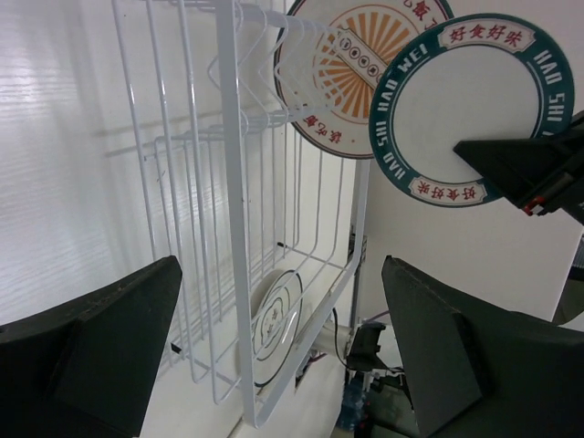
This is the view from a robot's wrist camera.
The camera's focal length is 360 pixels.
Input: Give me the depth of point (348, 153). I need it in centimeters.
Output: 43.5 centimeters.
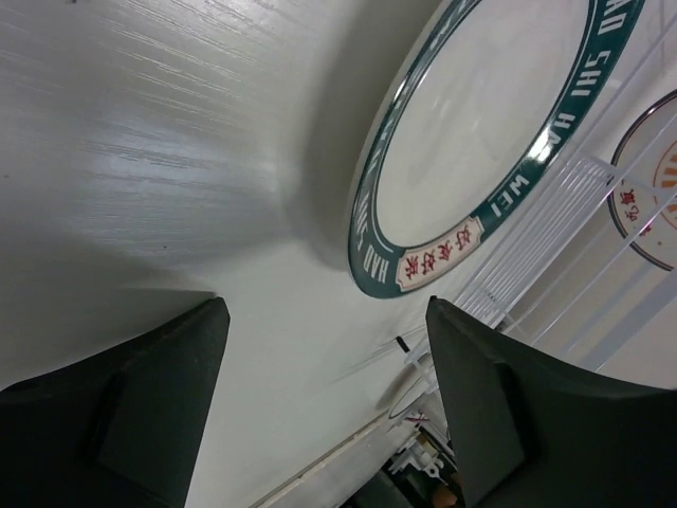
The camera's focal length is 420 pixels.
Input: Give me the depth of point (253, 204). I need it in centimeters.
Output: 12.7 centimeters.
